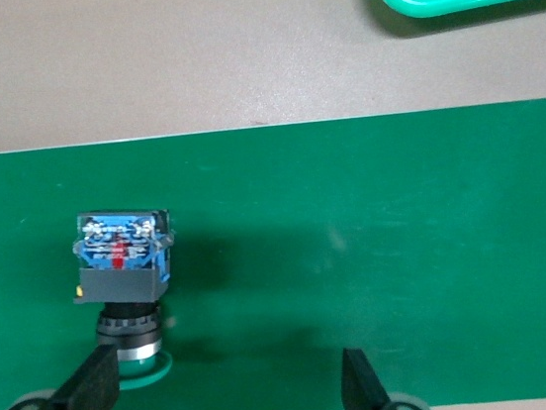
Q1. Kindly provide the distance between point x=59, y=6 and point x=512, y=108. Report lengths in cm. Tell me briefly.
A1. distance from point x=59, y=6 to point x=512, y=108 is roughly 27.0 cm

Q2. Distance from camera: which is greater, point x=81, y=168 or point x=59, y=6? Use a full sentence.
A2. In terms of distance to the camera, between point x=81, y=168 and point x=59, y=6 the larger belongs to point x=59, y=6.

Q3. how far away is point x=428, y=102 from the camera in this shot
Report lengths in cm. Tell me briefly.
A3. Point x=428, y=102 has a depth from the camera of 25.2 cm.

